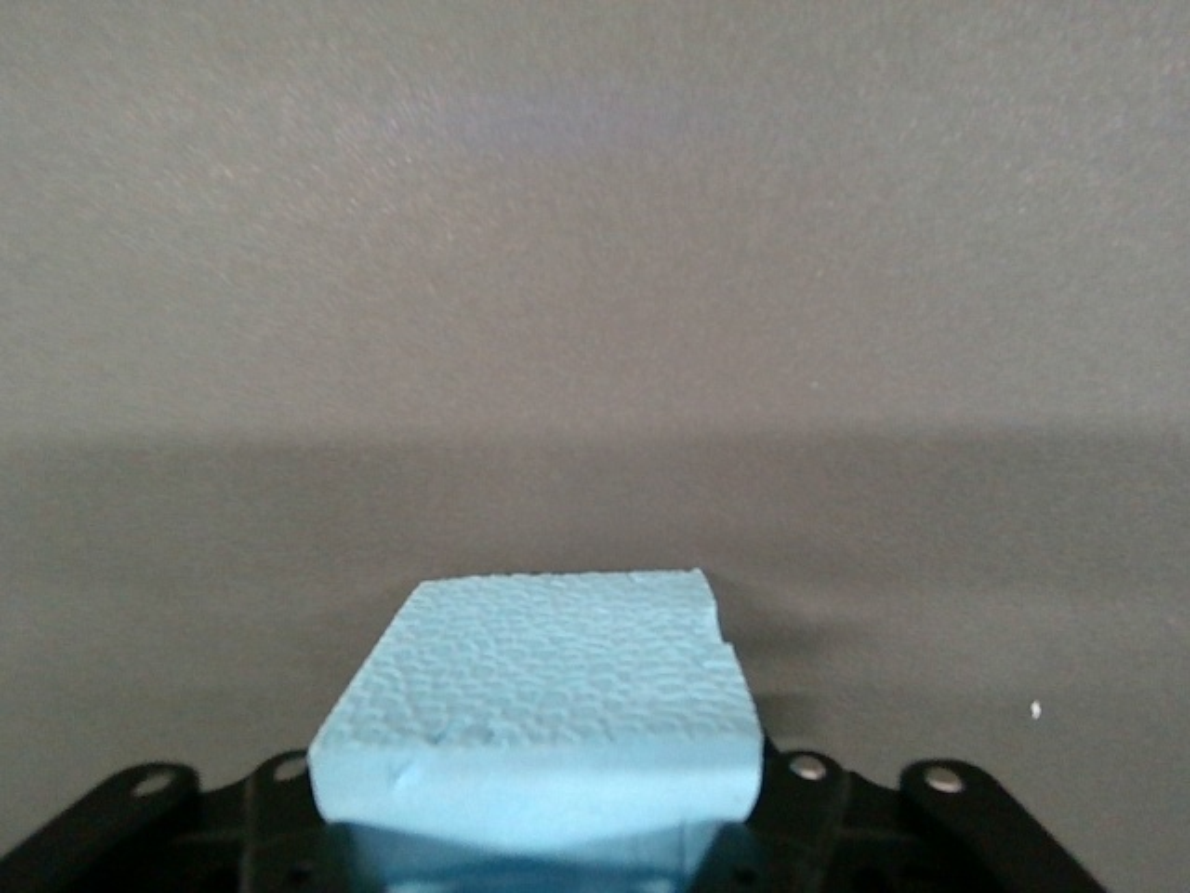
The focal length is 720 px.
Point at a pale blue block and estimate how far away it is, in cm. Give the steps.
Location: (543, 711)
Edge pixels: (326, 720), (754, 708)
Size in pixels = sqrt((754 - 326)^2 + (720 - 708)^2) = 428 px
True size ≈ 6.0 cm
Distance from the camera = focal length * true size / size in pixels = 720 * 6.0 / 428 = 10.1 cm
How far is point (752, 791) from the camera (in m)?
0.093
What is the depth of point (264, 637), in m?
0.153
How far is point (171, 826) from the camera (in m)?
0.101
